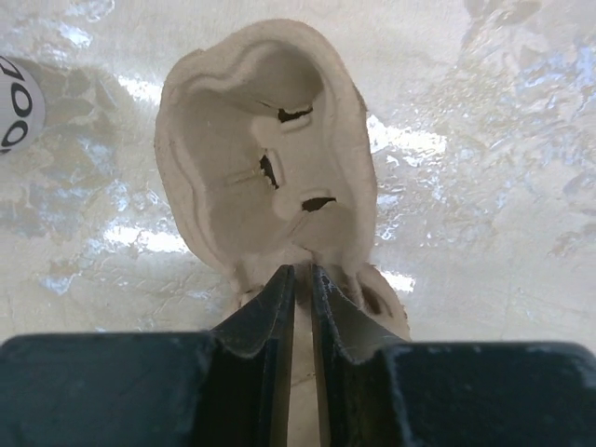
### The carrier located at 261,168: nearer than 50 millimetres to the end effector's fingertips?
No.

